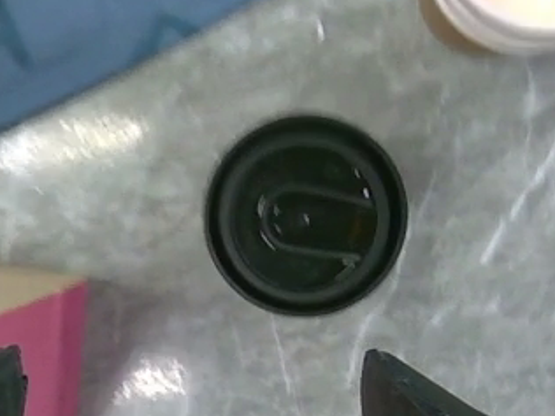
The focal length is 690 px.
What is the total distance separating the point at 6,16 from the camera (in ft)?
1.295

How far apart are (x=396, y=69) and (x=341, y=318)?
0.465 ft

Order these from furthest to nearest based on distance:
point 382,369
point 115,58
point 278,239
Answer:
point 115,58
point 278,239
point 382,369

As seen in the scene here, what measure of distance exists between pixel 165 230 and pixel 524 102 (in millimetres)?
210

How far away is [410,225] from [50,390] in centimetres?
21.7

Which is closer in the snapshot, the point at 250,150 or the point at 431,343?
the point at 250,150

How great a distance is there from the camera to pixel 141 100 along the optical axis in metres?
0.398

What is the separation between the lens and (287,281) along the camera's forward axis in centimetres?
29.5

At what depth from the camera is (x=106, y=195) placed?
0.401 m

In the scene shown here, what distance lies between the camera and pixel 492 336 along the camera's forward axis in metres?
0.398

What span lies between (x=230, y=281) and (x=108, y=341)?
0.450ft

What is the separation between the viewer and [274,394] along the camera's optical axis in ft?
1.321

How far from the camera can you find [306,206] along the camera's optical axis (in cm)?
29.5

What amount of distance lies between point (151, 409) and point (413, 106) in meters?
0.232

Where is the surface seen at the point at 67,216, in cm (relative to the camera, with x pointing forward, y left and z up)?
(40.2, 12.5, -0.5)

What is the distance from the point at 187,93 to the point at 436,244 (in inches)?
6.47

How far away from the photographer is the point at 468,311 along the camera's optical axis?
39.8cm

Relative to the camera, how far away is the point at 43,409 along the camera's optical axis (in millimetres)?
339

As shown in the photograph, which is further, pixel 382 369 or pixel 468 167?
pixel 468 167

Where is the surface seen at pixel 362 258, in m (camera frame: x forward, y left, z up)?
(0.291, -0.035, -0.022)

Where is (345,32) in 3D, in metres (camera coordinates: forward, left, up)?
(0.394, -0.036, 0.095)

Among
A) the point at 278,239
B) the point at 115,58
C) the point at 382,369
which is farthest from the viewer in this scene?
the point at 115,58

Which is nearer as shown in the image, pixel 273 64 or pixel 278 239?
pixel 278 239
